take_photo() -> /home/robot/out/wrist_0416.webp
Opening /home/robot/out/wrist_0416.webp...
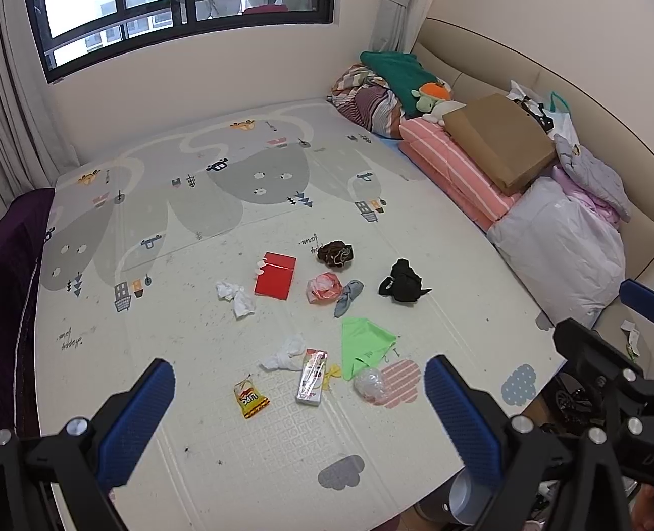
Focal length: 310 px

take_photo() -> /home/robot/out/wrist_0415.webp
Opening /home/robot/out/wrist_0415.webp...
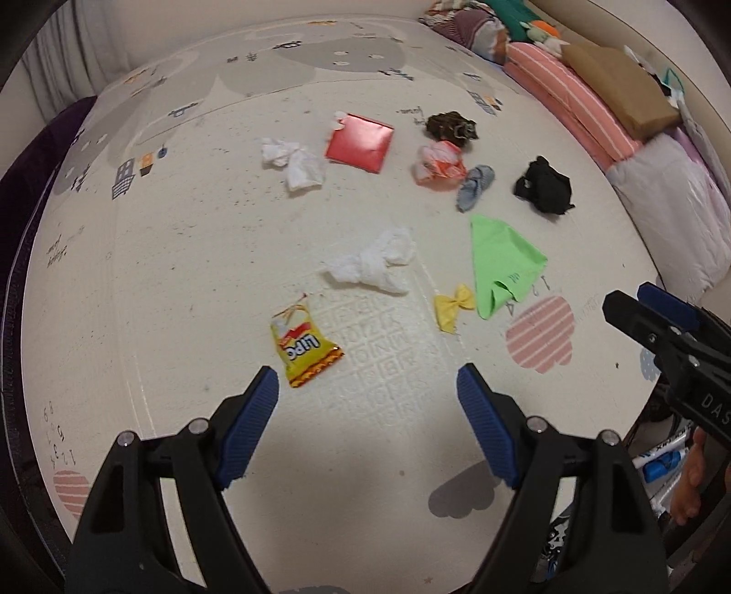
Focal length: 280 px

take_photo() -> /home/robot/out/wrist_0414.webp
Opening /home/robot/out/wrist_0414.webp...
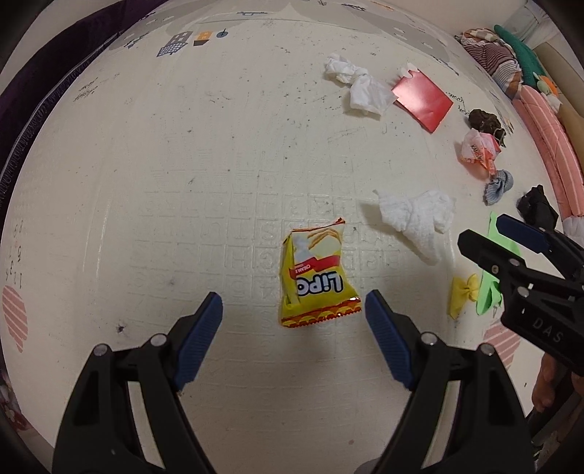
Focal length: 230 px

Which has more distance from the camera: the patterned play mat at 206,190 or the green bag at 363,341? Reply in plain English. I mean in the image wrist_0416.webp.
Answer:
Comparing the patterned play mat at 206,190 and the green bag at 363,341, the more distant object is the patterned play mat.
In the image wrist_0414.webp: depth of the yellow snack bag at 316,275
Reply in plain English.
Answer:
The distance from the camera to the yellow snack bag at 316,275 comes out to 16.6 cm.
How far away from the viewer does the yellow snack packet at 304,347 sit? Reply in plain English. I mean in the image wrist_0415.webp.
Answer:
From where the picture was taken, the yellow snack packet at 304,347 is about 27.9 cm away.
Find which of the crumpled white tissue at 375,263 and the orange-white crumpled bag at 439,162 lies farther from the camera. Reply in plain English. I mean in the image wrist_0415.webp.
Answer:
Between the crumpled white tissue at 375,263 and the orange-white crumpled bag at 439,162, the greater distance from the camera belongs to the orange-white crumpled bag.
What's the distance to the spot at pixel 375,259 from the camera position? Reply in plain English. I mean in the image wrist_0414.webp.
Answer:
The spot at pixel 375,259 has a depth from the camera of 20.4 cm.
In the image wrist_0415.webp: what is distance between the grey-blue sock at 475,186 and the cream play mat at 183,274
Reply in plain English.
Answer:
Straight-line distance, the grey-blue sock at 475,186 to the cream play mat at 183,274: 45.5 cm.
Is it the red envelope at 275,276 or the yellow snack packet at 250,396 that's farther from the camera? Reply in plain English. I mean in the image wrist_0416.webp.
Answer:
Between the red envelope at 275,276 and the yellow snack packet at 250,396, the more distant from the lens is the red envelope.
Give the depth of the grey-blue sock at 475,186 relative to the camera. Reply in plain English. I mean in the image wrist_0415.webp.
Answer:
The camera depth at the grey-blue sock at 475,186 is 40.9 cm.
